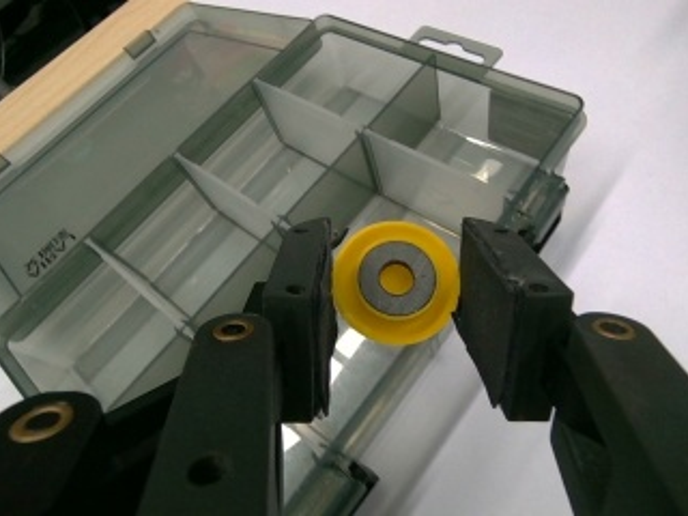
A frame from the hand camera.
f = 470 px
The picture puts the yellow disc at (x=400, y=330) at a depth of 9 centimetres.
